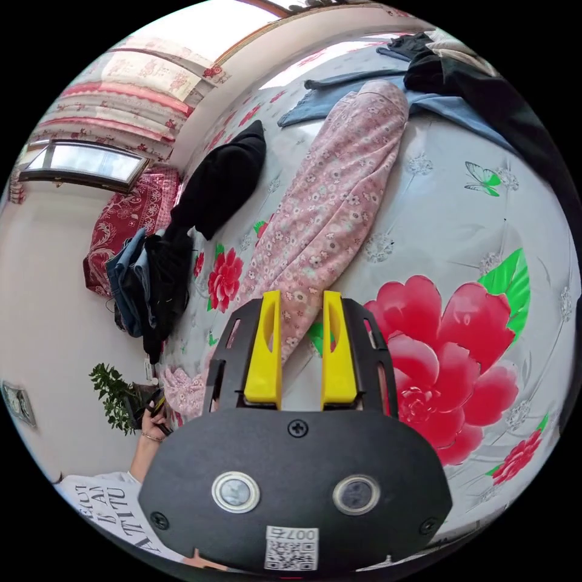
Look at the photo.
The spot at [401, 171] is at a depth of 4.9 inches.
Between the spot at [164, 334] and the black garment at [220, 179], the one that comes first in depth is the black garment at [220, 179].
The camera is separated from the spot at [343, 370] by 2.7 inches.
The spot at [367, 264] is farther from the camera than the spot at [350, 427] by 4.1 inches.
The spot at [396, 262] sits 5.1 inches from the camera.
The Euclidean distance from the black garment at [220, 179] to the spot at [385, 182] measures 10.8 inches.
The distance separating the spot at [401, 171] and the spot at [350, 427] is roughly 8.3 inches.
